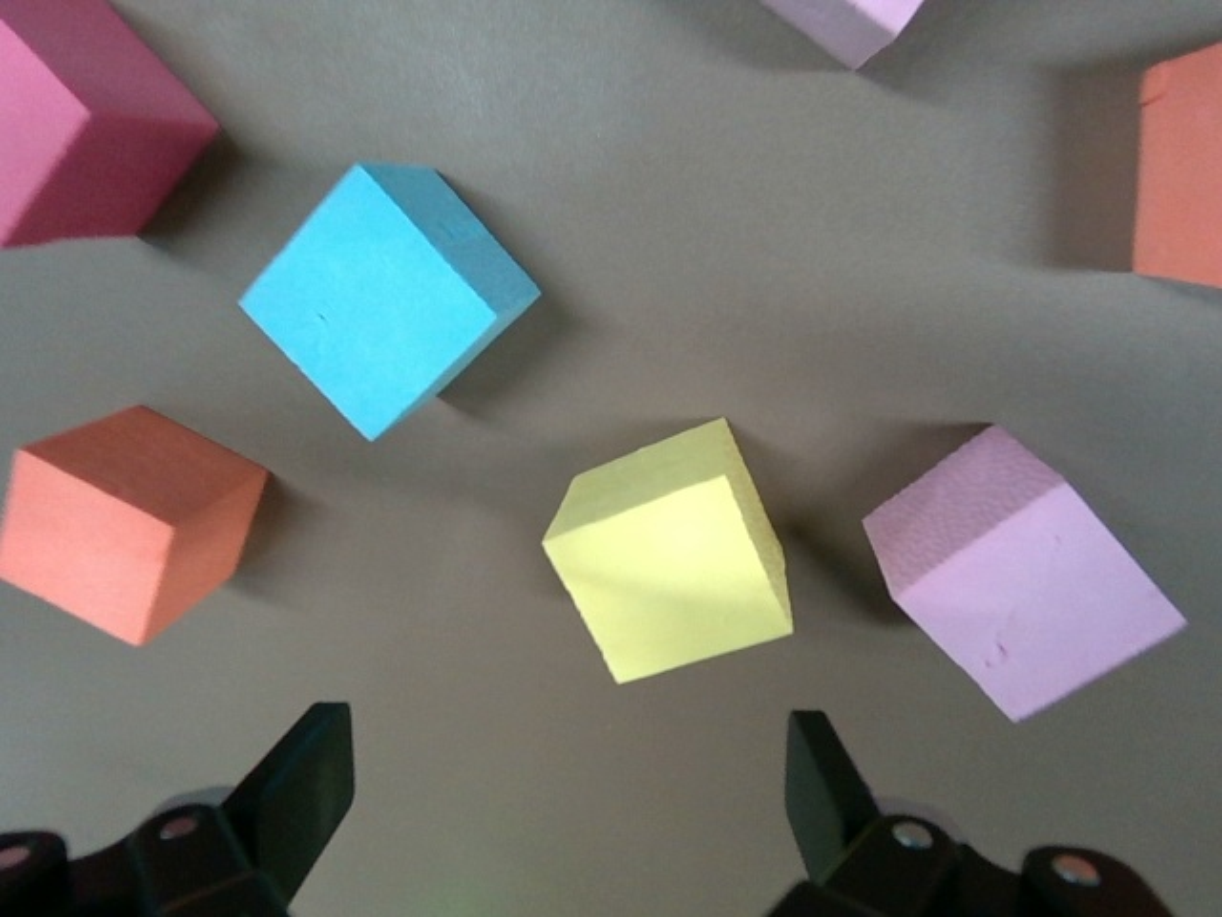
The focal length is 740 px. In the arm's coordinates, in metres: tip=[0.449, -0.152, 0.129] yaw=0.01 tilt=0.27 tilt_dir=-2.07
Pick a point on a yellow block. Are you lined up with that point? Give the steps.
Yellow block: pixel (659, 543)
Where the gripper would land: (617, 579)
Error right in the image ≈ 0.014 m
Error up in the image ≈ 0.014 m
Image right, in the arm's axes = (cos(yaw), sin(yaw)) = (cos(0.01), sin(0.01)) = (1.000, 0.010)
Image up, in the arm's axes = (-sin(yaw), cos(yaw)) = (-0.010, 1.000)
Move = error right × image right + error up × image up = 0.014 × (1.000, 0.010) + 0.014 × (-0.010, 1.000) = (0.014, 0.014) m
New position = tip + move = (0.449, -0.152) + (0.014, 0.014) = (0.463, -0.138) m
Distance to move = √(0.014² + 0.014²) = 0.01980 m
Lined up (within 0.02 m)? 0.01980 < 0.02, so yes
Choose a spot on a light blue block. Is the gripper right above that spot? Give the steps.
Light blue block: pixel (392, 285)
Where the gripper would land: (617, 579)
Error right in the image ≈ -0.065 m
Error up in the image ≈ 0.094 m
Image right, in the arm's axes = (cos(yaw), sin(yaw)) = (cos(0.01), sin(0.01)) = (1.000, 0.010)
Image up, in the arm's axes = (-sin(yaw), cos(yaw)) = (-0.010, 1.000)
Move = error right × image right + error up × image up = -0.065 × (1.000, 0.010) + 0.094 × (-0.010, 1.000) = (-0.066, 0.093) m
New position = tip + move = (0.449, -0.152) + (-0.066, 0.093) = (0.383, -0.059) m
Distance to move = √((-0.066)² + 0.093²) = 0.114 m
Lined up (within 0.02 m)? 0.114 ≥ 0.02, so no
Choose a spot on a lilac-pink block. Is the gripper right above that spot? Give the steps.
Lilac-pink block: pixel (999, 562)
Where the gripper would land: (617, 579)
Error right in the image ≈ 0.117 m
Error up in the image ≈ 0.010 m
Image right, in the arm's axes = (cos(yaw), sin(yaw)) = (cos(0.01), sin(0.01)) = (1.000, 0.010)
Image up, in the arm's axes = (-sin(yaw), cos(yaw)) = (-0.010, 1.000)
Move = error right × image right + error up × image up = 0.117 × (1.000, 0.010) + 0.010 × (-0.010, 1.000) = (0.117, 0.011) m
New position = tip + move = (0.449, -0.152) + (0.117, 0.011) = (0.566, -0.141) m
Distance to move = √(0.117² + 0.011²) = 0.118 m
Lined up (within 0.02 m)? 0.118 ≥ 0.02, so no
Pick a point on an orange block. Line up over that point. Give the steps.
Orange block: pixel (128, 511)
Where the gripper would land: (617, 579)
Error right in the image ≈ -0.175 m
Error up in the image ≈ 0.018 m
Image right, in the arm's axes = (cos(yaw), sin(yaw)) = (cos(0.01), sin(0.01)) = (1.000, 0.010)
Image up, in the arm's axes = (-sin(yaw), cos(yaw)) = (-0.010, 1.000)
Move = error right × image right + error up × image up = -0.175 × (1.000, 0.010) + 0.018 × (-0.010, 1.000) = (-0.175, 0.016) m
New position = tip + move = (0.449, -0.152) + (-0.175, 0.016) = (0.274, -0.136) m
Distance to move = √((-0.175)² + 0.016²) = 0.176 m
Lined up before the move (within 0.02 m)? 0.176 ≥ 0.02, so no
